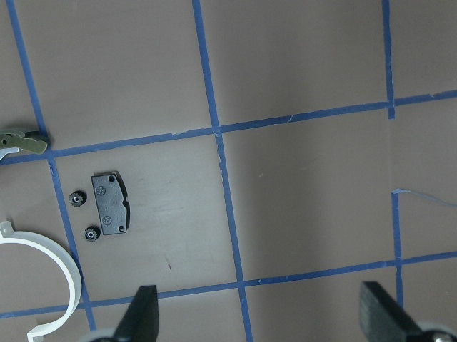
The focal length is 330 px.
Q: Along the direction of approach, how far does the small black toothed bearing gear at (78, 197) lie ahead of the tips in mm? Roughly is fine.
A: roughly 309 millimeters
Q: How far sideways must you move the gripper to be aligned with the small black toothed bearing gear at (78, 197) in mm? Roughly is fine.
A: left 230 millimeters
